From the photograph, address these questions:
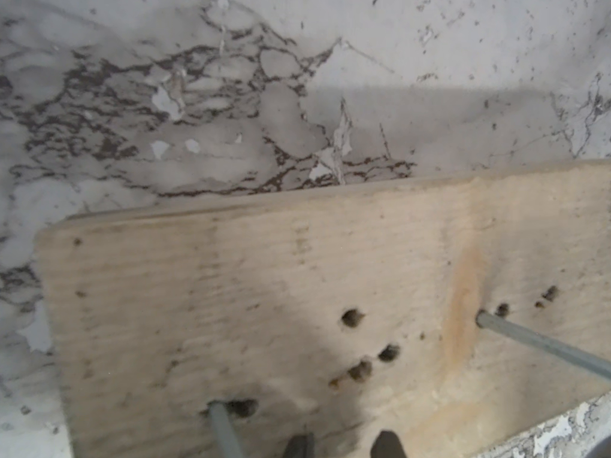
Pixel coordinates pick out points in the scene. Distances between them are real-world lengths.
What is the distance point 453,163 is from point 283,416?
0.347ft

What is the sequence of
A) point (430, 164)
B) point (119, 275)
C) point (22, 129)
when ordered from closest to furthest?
point (119, 275)
point (22, 129)
point (430, 164)

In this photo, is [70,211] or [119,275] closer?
[119,275]

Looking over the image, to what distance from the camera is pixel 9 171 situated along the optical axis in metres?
0.105

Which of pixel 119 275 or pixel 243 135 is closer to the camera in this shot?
pixel 119 275

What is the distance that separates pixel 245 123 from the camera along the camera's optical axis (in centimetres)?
12.2

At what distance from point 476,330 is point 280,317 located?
2.16 inches

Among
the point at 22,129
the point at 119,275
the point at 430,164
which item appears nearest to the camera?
the point at 119,275

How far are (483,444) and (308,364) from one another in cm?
6.1

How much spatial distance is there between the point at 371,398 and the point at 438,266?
1.35 inches

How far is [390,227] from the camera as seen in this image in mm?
94

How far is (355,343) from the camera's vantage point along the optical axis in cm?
9.4

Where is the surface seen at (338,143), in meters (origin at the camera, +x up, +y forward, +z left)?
(0.026, 0.133, -0.011)

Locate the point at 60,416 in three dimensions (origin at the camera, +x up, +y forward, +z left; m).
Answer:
(-0.048, 0.116, 0.066)

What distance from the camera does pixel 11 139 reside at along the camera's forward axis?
104mm

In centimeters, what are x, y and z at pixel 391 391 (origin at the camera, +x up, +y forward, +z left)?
(-3.7, 9.9, -2.1)

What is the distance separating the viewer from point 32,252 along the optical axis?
109 mm

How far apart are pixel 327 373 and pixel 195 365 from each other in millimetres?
29

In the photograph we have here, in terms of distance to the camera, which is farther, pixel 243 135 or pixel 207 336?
pixel 243 135

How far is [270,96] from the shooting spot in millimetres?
124

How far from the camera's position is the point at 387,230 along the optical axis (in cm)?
9.3

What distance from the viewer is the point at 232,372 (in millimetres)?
85
